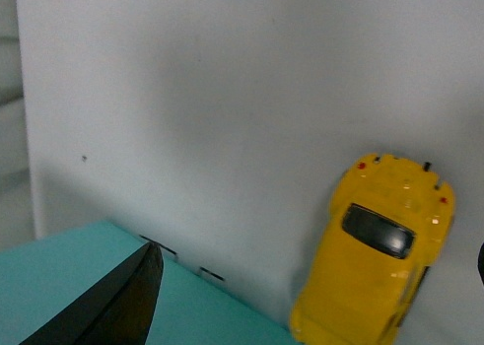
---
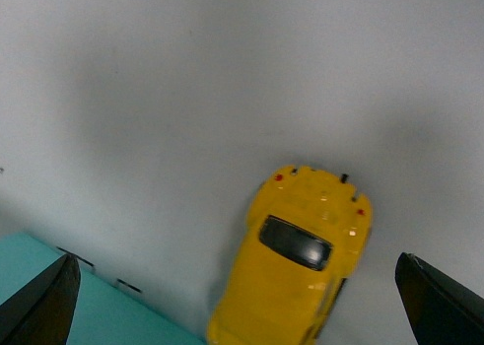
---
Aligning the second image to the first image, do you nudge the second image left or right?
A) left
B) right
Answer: B
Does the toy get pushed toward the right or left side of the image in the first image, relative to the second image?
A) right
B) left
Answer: A
